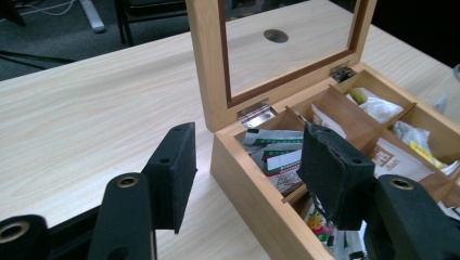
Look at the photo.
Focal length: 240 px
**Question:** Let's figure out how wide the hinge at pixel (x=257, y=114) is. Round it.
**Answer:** Looks like 2 cm.

